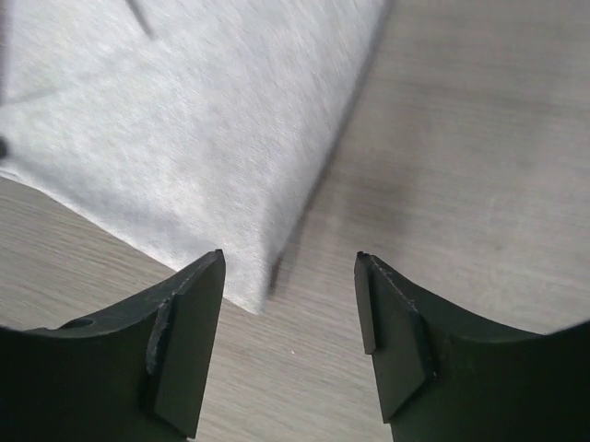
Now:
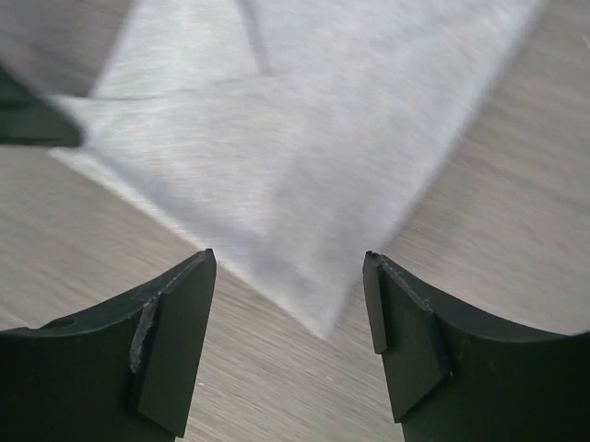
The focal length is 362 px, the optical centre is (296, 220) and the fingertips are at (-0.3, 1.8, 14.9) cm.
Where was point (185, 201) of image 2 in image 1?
[104, 192]
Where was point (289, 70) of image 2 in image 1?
[172, 28]
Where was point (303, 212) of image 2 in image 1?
[212, 184]
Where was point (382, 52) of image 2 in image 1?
out of view
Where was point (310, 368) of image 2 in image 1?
[271, 344]
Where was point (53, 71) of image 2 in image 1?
out of view
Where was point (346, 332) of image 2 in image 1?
[296, 303]
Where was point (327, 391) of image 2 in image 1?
[293, 365]
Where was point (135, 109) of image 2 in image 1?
[42, 106]
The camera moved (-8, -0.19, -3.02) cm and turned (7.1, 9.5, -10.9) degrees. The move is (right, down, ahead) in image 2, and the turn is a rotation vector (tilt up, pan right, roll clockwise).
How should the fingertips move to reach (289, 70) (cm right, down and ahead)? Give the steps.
Match in image 1: (172, 28)
Lens distortion: small
Without the rotation = (172, 28) rotated by (-7.1, -9.5, 10.9) degrees = (147, 47)
Shift in x = 147 − 289 = -142 px
Pixels from centre = 147 − 296 = -149 px
Depth = (focal length × move right − pixels from centre × move ahead) / shift = (362 × (-8) − (-149) × (-3.02)) / (-142) = (-2896 − 449.98) / (-142) = -3345.98 / (-142) = 23.6 cm
Right of the camera = (x − centre x) × depth / focal length = (289 − 296) × 23.6 / 362 = -0.5 cm
Down from the camera = (y − centre y) × depth / focal length = (70 − 220) × 23.6 / 362 = -9.8 cm
Offset = (right, down, depth) − fingertips = (-0.5, -9.8, 23.6) − (-0.3, 1.8, 14.9) = (-0.2, -11.6, 8.7) cm
If I closed now, would that point be between the fingertips? no
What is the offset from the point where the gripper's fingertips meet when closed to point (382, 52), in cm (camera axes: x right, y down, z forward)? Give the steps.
Match in image 1: out of view, so can't triangulate
Depth by eye ≈ 23.4 cm
Right of the camera = (x − centre x) × depth / focal length = (382 − 296) × 23.4 / 362 = 5.6 cm
Down from the camera = (y − centre y) × depth / focal length = (52 − 220) × 23.4 / 362 = -10.9 cm
Offset = (right, down, depth) − fingertips = (5.6, -10.9, 23.4) − (-0.3, 1.8, 14.9) = (5.9, -12.7, 8.5) cm
If I closed now, would that point be between the fingertips? no
